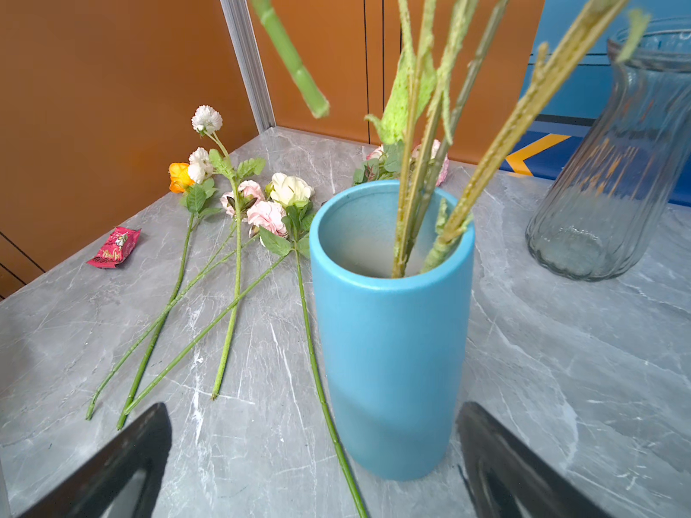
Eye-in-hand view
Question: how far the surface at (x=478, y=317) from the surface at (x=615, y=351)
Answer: 0.116 m.

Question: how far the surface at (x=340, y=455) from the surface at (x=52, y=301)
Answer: 0.504 m.

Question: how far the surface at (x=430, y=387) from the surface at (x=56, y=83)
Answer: 0.715 m.

